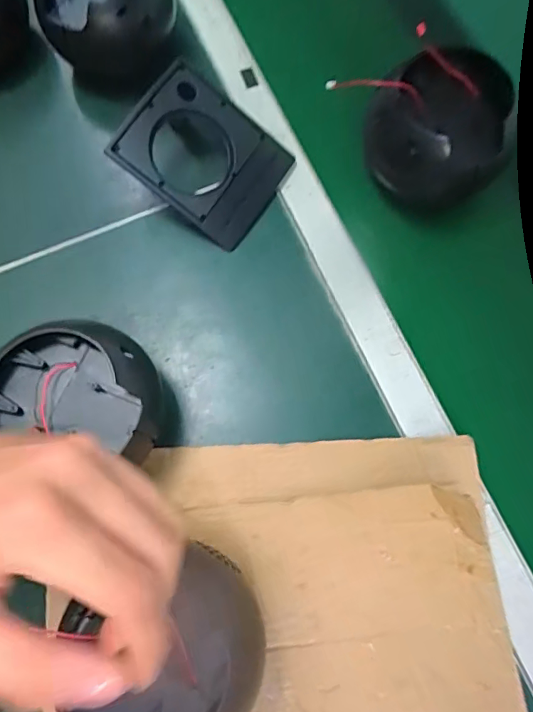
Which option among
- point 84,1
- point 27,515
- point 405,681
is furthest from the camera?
point 84,1

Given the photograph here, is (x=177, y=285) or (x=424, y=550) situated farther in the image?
(x=177, y=285)

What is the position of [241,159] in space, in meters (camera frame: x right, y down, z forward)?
(-0.024, -0.187, 0.470)

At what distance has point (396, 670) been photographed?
1.185ft

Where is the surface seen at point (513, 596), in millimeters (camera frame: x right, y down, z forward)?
(189, 185, 378)

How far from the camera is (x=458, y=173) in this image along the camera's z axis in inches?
16.82

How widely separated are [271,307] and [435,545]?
0.780 ft

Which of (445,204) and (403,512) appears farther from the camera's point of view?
(445,204)

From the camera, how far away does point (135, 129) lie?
44.4 cm

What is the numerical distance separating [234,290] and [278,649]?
0.297 metres

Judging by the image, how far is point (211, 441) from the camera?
0.419 metres

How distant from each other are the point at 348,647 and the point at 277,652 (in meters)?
0.053

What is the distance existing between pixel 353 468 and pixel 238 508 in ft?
0.324

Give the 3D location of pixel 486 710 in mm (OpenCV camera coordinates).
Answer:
(153, 247, 344)

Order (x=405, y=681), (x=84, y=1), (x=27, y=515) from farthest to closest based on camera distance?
(x=84, y=1) > (x=405, y=681) > (x=27, y=515)

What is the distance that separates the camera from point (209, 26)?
0.551m

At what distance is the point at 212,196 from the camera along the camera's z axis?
0.459m

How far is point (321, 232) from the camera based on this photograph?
0.473 meters

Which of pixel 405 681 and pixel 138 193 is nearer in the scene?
pixel 405 681

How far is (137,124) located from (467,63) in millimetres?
284

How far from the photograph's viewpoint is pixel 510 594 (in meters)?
0.378

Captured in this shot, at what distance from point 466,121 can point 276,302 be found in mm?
218

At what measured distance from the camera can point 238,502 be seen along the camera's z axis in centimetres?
40.0
